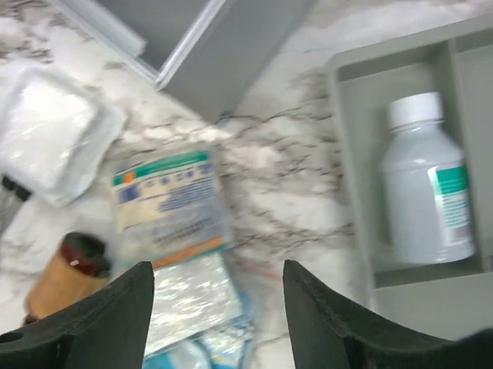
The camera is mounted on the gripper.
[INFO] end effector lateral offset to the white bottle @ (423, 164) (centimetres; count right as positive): 12
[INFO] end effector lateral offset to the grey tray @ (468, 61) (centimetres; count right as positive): 16
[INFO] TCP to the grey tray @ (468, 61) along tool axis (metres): 0.15
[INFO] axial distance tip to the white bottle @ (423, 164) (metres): 0.08
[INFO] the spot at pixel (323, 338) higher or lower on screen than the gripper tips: lower
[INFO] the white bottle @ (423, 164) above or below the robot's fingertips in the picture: above
